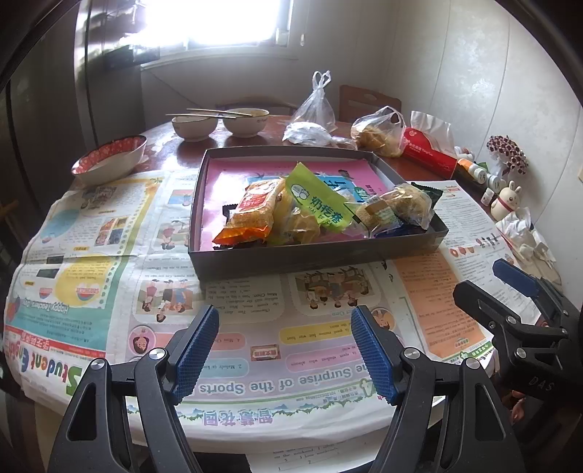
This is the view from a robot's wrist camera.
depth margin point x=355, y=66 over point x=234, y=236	84.8 centimetres
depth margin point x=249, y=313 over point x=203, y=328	9.0 centimetres
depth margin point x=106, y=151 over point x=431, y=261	8.8 centimetres
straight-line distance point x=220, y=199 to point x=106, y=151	35.6 centimetres
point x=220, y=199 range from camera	27.2 centimetres
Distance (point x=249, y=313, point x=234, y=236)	6.6 centimetres
